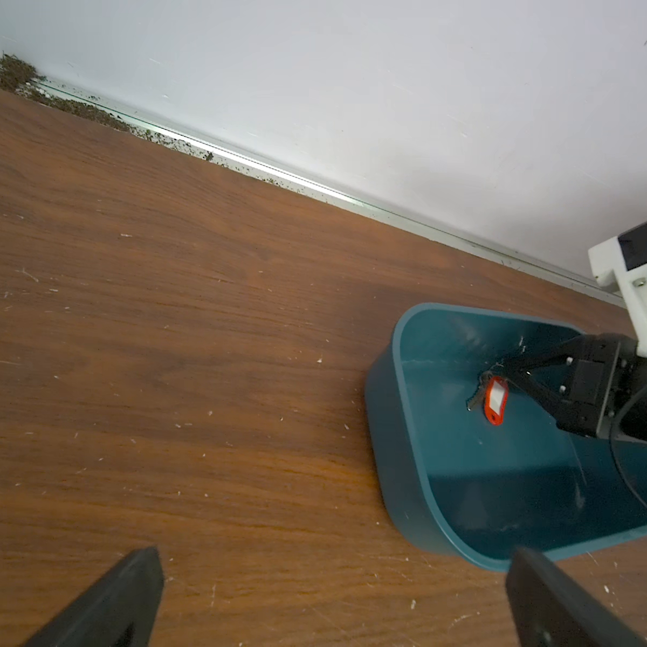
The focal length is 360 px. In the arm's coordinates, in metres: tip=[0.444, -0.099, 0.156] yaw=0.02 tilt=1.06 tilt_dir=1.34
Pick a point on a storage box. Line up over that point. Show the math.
Storage box: pixel (403, 448)
Where the gripper would land: (225, 570)
Gap right in the image ~ 0.085 m
Gap up in the image ~ 0.059 m
Image right, in the arm's axes = (cos(yaw), sin(yaw)) = (cos(0.02), sin(0.02)) = (1.000, 0.020)
Image up, in the arm's axes = (-sin(yaw), cos(yaw)) = (-0.020, 1.000)
Move = gap right * image right + gap up * image up = 0.085 * (1.000, 0.020) + 0.059 * (-0.020, 1.000) = (0.084, 0.061) m
Goal = tip + move = (0.444, -0.099) + (0.084, 0.061) = (0.528, -0.038) m
Distance to move = sqrt(0.084**2 + 0.061**2) = 0.104 m
Lined up before the move (within 0.02 m)? 0.104 >= 0.02, so no
